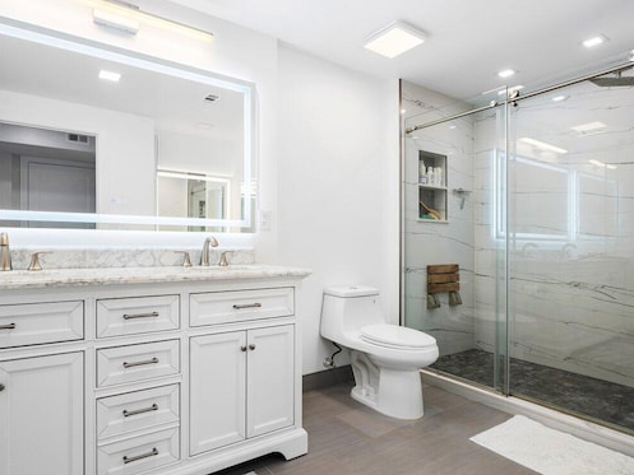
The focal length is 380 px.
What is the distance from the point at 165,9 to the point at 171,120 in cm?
59

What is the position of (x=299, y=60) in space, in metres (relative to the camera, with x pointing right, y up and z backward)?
(-0.13, 1.22, -2.61)

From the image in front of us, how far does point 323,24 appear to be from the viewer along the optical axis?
91.1 inches

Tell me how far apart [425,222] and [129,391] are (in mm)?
2476

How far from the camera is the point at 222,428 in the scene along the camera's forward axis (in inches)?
64.6

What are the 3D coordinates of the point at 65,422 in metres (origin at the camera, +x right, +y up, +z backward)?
(-0.87, -0.64, -1.29)

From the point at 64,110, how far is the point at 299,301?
57.9 inches

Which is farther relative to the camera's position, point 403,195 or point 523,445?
point 403,195

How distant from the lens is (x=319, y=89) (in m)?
2.73

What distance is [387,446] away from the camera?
202 centimetres

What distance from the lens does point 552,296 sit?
2813mm

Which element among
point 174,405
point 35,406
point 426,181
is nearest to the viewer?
point 35,406

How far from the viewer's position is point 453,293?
3.18 metres

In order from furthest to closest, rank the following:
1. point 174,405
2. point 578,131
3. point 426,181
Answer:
point 426,181 → point 578,131 → point 174,405

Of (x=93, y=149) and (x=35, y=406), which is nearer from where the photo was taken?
(x=35, y=406)

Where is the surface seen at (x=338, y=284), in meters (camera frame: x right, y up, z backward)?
(0.15, -0.34, -2.84)

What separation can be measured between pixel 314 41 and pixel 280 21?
32cm

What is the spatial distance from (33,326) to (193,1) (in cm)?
180

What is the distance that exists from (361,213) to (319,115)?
80cm

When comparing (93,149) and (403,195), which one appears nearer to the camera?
(93,149)

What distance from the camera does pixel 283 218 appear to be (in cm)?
254

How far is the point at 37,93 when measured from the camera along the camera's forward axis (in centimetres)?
169

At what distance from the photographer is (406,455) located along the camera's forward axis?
6.37ft
